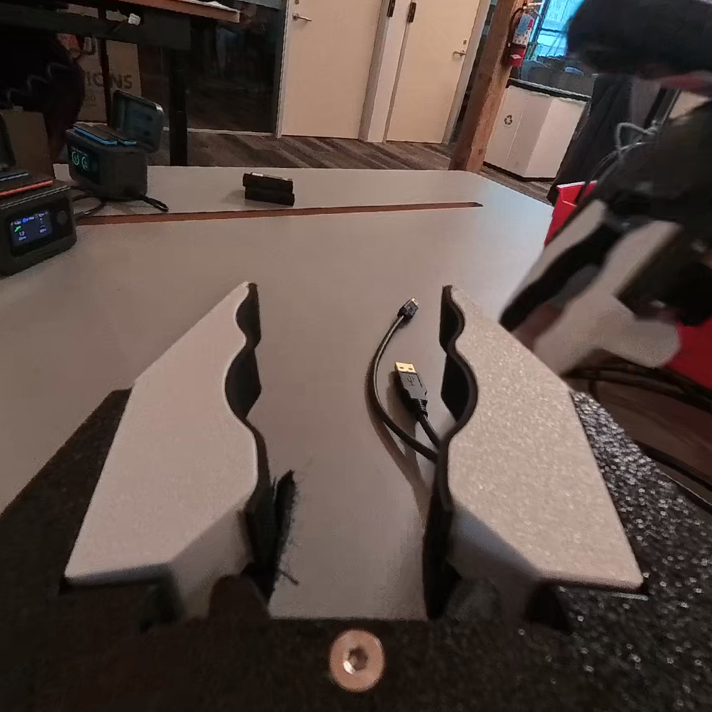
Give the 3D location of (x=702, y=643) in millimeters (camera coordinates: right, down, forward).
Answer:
(40, 33, 57)

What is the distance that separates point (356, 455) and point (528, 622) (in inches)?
6.98

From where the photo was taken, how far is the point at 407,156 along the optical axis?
14.222 feet

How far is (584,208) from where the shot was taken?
0.898 feet

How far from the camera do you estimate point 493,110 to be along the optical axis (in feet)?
11.432

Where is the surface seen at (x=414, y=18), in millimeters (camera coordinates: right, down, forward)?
(532, -3084, 4117)

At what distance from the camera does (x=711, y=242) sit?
0.195 m

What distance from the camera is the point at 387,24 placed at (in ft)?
12.982

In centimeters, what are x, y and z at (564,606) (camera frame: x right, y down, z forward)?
(2.6, 3.1, 6.0)

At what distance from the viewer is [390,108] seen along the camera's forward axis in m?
4.502

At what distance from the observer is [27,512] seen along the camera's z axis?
2.73 inches

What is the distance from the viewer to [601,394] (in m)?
0.335

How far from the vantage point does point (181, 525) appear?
0.068 meters

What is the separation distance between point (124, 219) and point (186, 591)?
0.435 m
